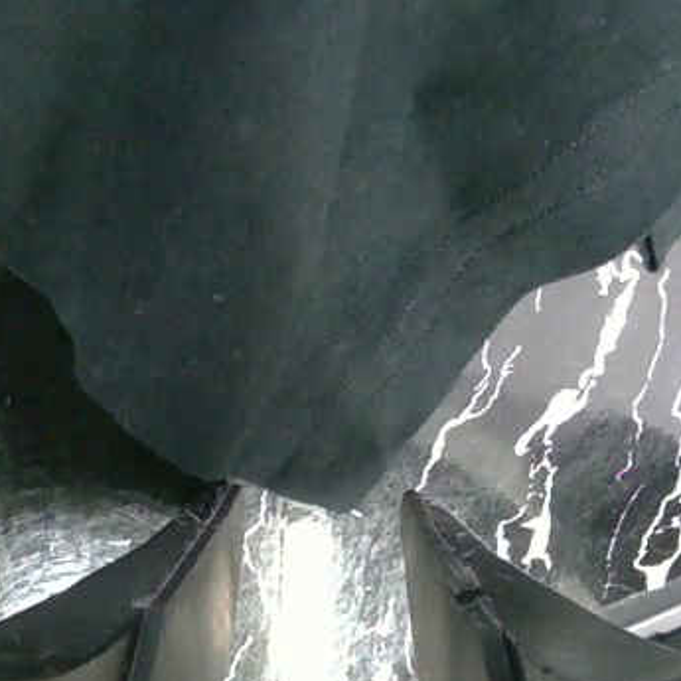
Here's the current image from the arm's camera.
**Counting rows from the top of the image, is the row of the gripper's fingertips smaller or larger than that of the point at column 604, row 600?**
smaller

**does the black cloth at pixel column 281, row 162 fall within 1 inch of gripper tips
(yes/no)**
no

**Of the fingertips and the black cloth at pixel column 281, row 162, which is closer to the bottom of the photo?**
the fingertips

